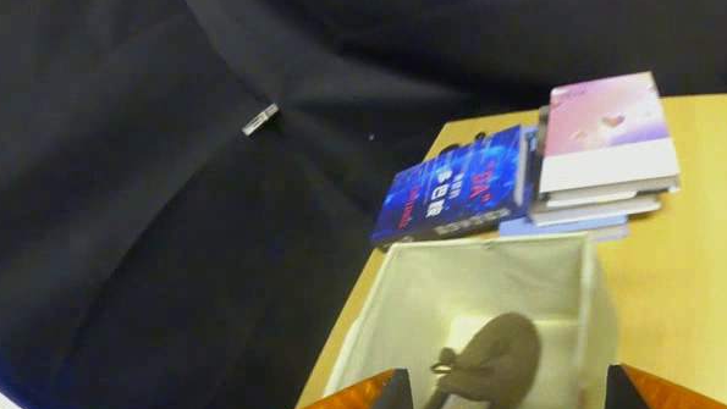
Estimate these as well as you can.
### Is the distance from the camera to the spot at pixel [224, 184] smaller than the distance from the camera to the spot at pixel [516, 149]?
No.

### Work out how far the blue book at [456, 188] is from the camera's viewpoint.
56.8 centimetres.

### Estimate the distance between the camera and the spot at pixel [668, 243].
36.2 centimetres.

